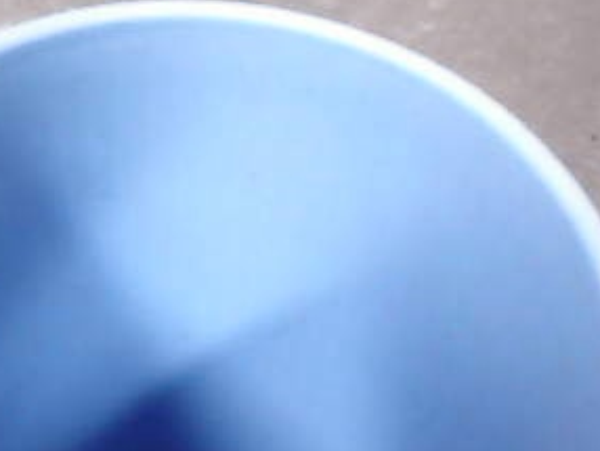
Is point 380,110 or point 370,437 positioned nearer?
point 380,110

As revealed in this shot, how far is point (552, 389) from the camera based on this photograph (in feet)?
0.284

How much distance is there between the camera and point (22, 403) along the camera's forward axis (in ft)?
0.382

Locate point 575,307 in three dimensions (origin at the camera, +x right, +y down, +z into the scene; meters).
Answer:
(0.024, 0.007, 0.085)

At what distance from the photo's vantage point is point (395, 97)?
0.317 feet

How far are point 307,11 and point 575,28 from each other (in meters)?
0.159

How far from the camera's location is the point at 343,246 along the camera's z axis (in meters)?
0.111

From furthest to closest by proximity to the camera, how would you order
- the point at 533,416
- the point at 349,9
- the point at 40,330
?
1. the point at 349,9
2. the point at 40,330
3. the point at 533,416

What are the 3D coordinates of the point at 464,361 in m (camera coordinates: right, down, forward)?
(0.017, 0.014, 0.101)

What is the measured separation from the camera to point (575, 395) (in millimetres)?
83

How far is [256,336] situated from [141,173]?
0.097 feet

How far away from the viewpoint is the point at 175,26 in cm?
9.7

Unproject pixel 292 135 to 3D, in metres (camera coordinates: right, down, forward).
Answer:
(-0.001, -0.010, 0.105)

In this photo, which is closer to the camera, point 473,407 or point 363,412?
point 473,407

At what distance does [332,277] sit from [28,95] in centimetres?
4.2

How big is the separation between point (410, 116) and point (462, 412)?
32 mm

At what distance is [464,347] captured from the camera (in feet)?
0.332

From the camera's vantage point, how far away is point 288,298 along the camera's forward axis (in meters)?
0.119

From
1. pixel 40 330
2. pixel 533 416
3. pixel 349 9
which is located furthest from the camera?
pixel 349 9

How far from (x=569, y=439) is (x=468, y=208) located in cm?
2.5

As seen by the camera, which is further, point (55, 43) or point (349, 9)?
point (349, 9)

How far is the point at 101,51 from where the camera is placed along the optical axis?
0.096m
